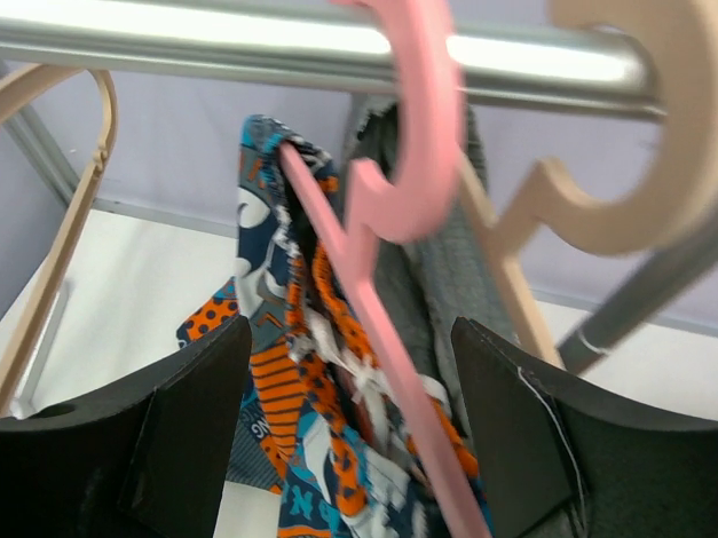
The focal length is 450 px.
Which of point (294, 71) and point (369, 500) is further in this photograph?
point (369, 500)

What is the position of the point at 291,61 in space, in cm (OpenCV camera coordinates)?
(-1.7, -5.2, 11.2)

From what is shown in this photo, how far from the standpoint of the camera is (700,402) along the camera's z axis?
0.596m

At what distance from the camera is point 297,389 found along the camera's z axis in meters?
0.371

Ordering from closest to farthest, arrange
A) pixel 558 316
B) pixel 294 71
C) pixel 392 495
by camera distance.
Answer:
1. pixel 294 71
2. pixel 392 495
3. pixel 558 316

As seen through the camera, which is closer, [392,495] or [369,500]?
[392,495]

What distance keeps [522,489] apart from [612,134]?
0.450m

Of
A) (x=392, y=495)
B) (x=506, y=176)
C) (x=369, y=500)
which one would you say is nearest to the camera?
(x=392, y=495)

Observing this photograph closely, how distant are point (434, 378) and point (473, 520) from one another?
10.7cm

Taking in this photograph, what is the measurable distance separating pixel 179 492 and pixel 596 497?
0.080m

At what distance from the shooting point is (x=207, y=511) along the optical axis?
0.110 m

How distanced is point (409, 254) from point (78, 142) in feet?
1.806

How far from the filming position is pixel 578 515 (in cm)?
6.7

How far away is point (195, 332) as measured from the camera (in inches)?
21.99

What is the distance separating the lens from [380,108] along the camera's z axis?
0.253m

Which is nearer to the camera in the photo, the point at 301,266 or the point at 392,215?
the point at 392,215

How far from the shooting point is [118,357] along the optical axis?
56.4 cm

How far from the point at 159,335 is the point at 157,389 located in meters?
0.550

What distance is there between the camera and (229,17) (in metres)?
0.109

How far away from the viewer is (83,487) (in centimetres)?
6.3

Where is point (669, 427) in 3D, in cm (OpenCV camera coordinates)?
(4.4, 2.3, 6.2)

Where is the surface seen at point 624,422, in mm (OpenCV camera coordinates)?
(38, 22, 64)

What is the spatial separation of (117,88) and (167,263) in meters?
0.241
